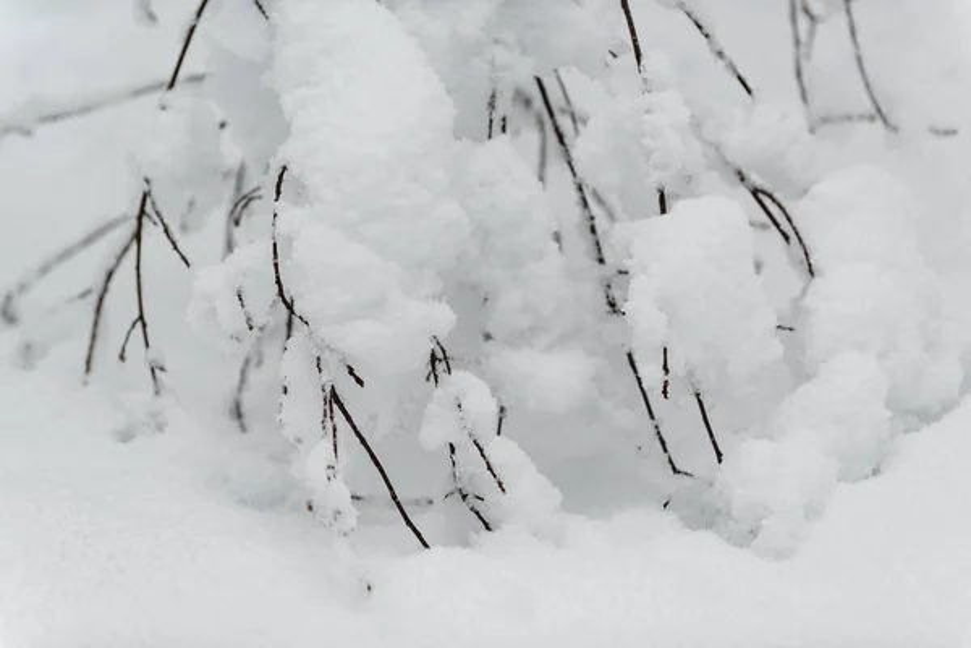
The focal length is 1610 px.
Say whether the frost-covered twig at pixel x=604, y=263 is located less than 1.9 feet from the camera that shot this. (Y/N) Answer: N
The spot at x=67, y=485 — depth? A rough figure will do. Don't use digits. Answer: four feet
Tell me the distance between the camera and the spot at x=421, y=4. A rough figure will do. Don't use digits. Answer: four feet
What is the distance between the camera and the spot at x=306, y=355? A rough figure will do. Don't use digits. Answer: four feet
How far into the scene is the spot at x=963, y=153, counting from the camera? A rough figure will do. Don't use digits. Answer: six feet
